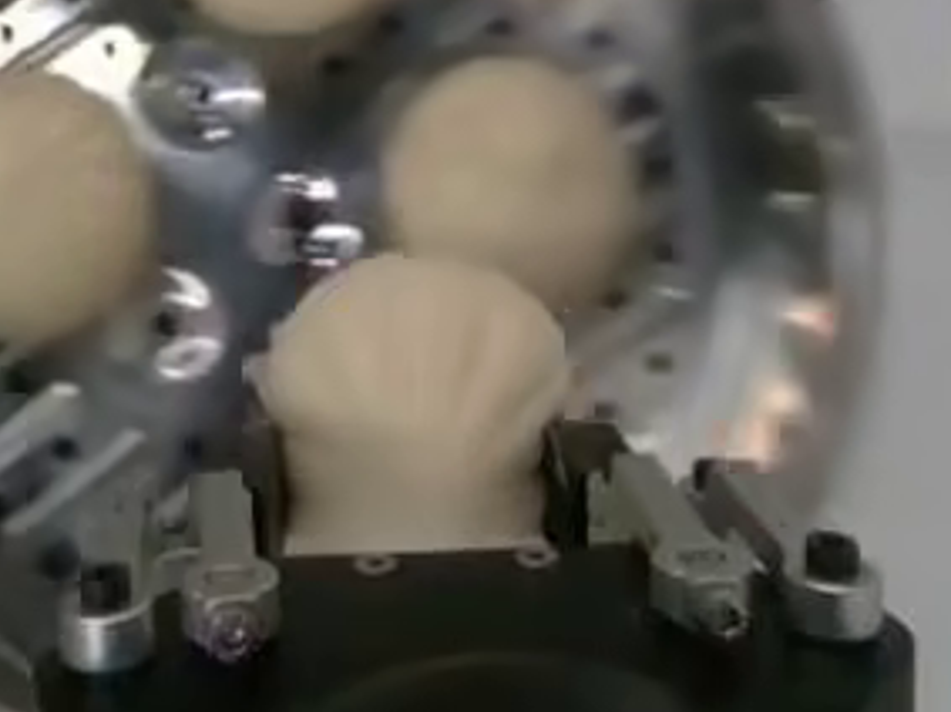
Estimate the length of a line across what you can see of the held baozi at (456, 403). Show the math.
Actual size ≈ 6.3 cm
Endpoints: (263, 403), (562, 403)
Apparent size = 562 - 263 = 299 px
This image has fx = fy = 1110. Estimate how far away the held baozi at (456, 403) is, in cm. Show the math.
Distance from the camera = focal length * actual size / apparent size = 1110 * 6.3 / 299 = 23.4 cm
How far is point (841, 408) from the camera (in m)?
0.291
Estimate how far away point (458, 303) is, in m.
0.235
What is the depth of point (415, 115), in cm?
30.8
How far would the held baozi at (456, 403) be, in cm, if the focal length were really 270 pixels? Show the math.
Distance from the camera = focal length * actual size / apparent size = 270 * 6.3 / 299 = 5.7 cm
